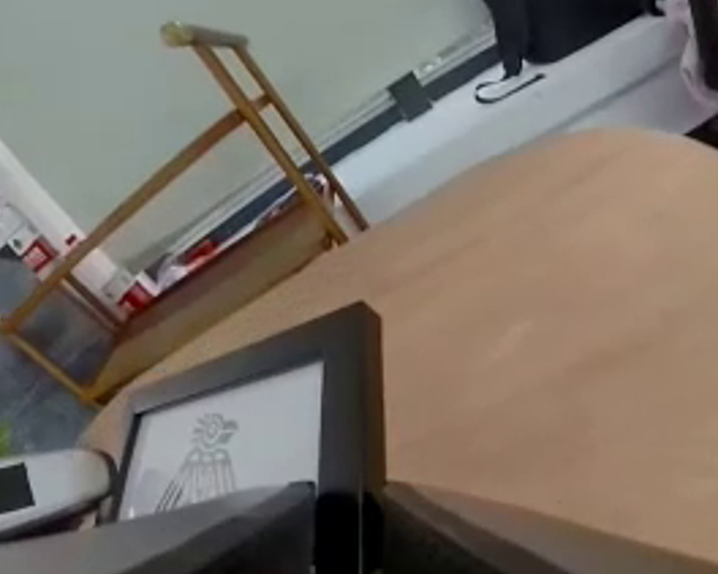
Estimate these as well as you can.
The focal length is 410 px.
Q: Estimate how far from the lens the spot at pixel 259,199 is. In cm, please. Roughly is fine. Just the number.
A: 117
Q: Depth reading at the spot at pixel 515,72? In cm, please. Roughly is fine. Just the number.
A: 85
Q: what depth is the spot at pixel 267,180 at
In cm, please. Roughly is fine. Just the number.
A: 114
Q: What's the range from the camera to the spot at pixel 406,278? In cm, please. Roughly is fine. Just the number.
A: 44
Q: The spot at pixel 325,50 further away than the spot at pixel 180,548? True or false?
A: true
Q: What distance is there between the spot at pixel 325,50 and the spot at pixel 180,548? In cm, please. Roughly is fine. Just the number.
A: 108
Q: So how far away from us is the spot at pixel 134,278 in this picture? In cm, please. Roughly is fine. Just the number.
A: 106
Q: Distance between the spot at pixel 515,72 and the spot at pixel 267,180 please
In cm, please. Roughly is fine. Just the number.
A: 71
